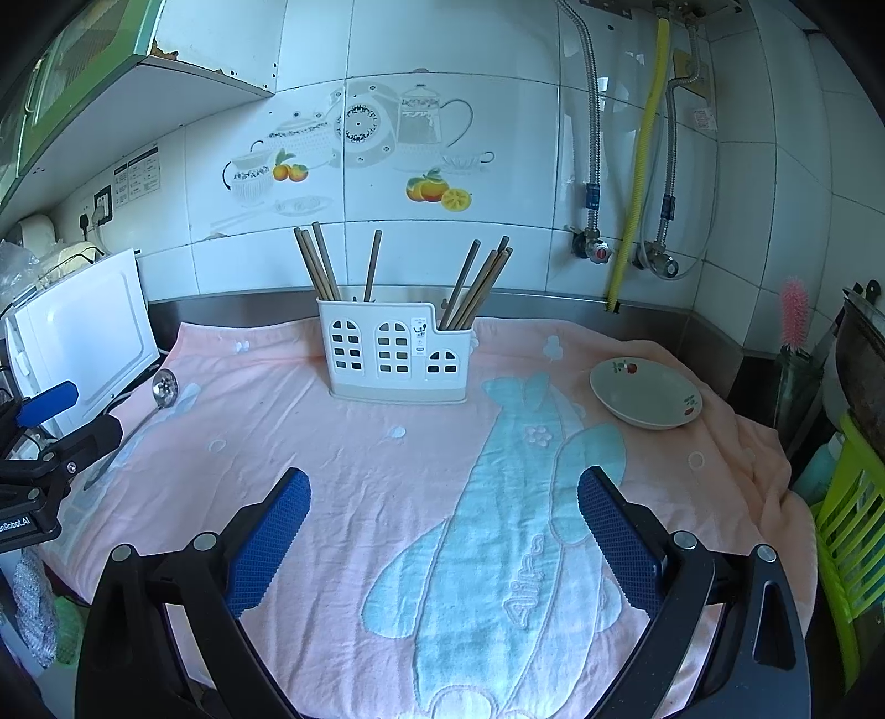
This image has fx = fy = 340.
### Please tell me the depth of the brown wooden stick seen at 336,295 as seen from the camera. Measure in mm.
386

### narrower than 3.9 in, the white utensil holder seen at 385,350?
no

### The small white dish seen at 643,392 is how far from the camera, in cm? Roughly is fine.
47

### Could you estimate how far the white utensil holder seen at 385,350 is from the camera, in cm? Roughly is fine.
42

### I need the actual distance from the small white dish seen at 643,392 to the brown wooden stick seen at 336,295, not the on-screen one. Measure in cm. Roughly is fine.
47

